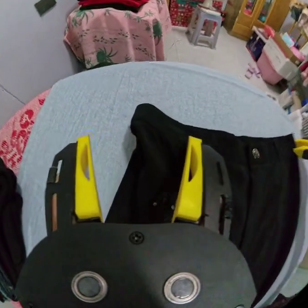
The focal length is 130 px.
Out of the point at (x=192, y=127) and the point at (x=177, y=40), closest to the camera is the point at (x=192, y=127).
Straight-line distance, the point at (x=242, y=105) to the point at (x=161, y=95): 6.4 inches.
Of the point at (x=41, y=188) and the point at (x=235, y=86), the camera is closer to the point at (x=41, y=188).
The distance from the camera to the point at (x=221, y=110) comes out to 8.0 inches.
